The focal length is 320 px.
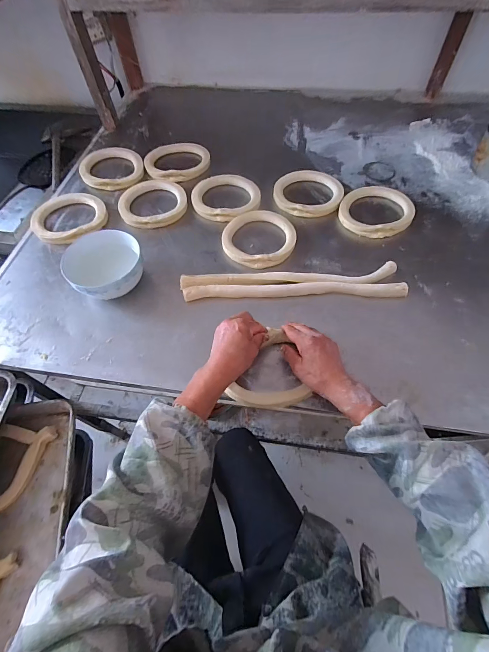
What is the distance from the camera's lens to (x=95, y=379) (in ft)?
1.861

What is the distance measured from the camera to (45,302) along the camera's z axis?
655 mm

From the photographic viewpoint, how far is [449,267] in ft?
2.157

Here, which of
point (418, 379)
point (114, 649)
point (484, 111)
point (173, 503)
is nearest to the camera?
point (114, 649)

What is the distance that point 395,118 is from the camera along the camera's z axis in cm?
99.1

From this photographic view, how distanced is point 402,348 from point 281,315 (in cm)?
22.8

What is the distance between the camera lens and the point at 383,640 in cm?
32.6

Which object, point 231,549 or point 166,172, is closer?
point 231,549

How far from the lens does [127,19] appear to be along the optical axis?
105.2 cm

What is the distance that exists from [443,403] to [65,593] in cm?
54.3

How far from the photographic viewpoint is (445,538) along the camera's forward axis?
351 millimetres

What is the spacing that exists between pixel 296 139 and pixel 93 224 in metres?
0.637

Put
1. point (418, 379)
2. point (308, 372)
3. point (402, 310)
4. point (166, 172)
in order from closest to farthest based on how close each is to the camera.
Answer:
point (308, 372)
point (418, 379)
point (402, 310)
point (166, 172)

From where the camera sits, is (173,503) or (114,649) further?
(173,503)

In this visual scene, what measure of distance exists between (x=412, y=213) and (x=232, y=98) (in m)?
0.763

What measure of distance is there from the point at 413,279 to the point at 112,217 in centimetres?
71.4

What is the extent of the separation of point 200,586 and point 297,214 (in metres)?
0.769

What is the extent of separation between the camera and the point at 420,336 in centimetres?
58.3

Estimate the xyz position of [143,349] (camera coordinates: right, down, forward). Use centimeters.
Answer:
(-18.7, 4.4, 58.9)

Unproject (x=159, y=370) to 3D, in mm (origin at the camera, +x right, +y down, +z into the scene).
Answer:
(-150, 79, 563)

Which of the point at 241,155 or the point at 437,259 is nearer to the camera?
the point at 437,259

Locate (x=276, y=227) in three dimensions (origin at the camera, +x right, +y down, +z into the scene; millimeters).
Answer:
(74, -227, 731)

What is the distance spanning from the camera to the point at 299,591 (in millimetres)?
498
